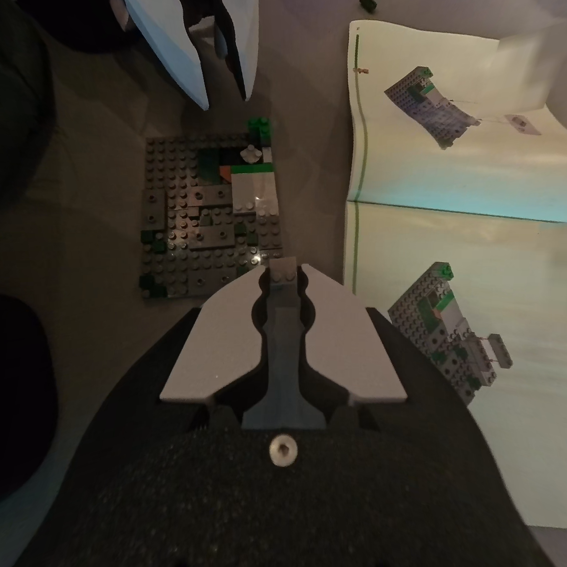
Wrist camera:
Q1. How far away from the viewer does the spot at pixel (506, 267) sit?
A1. 6.8 inches

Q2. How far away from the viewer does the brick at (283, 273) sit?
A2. 5.5 inches

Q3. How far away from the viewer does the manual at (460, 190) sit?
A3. 6.8 inches

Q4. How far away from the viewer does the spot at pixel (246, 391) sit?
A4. 2.7 inches

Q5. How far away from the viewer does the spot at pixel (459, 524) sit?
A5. 1.6 inches

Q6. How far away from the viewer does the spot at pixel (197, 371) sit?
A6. 2.8 inches

